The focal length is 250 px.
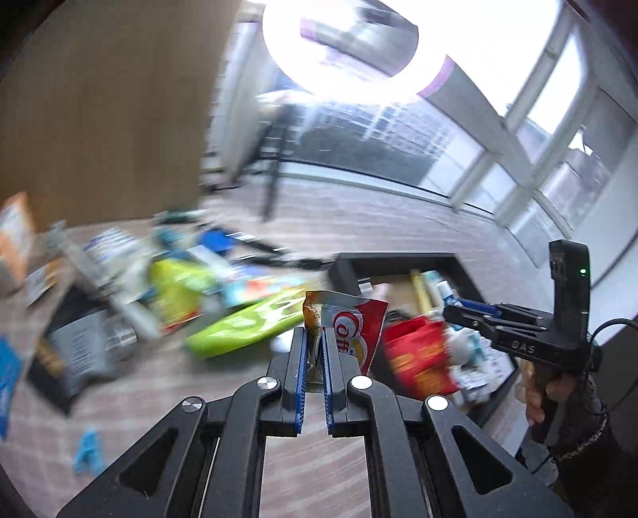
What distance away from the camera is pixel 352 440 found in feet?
0.743

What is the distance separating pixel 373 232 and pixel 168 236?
397 millimetres

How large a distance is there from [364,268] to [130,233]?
362 mm

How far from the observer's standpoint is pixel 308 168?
0.548 m

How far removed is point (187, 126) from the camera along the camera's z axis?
0.825 ft

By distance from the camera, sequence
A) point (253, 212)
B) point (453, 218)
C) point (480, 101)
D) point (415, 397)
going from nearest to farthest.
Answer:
point (415, 397)
point (253, 212)
point (480, 101)
point (453, 218)

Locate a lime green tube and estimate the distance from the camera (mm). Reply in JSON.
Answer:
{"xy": [243, 327], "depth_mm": 239}

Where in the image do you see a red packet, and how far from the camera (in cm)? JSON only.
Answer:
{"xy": [418, 355], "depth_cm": 27.5}

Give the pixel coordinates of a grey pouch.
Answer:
[77, 351]

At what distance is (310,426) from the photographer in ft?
0.735

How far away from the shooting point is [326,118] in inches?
18.72

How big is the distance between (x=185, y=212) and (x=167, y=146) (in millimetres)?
106

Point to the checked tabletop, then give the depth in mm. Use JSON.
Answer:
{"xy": [167, 383], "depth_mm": 195}

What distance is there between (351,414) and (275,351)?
204mm

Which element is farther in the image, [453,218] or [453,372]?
[453,218]

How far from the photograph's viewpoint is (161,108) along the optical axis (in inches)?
8.46

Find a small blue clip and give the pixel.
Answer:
(88, 448)

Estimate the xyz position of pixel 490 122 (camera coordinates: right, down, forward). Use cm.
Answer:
(57.2, -48.2, 53.3)

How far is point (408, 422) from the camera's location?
62 mm

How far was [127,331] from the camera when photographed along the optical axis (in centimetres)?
18.7

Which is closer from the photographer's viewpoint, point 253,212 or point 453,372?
point 453,372

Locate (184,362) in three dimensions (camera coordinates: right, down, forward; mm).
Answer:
(-137, 95, 217)

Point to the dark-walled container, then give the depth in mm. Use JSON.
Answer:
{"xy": [392, 261], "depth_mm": 401}
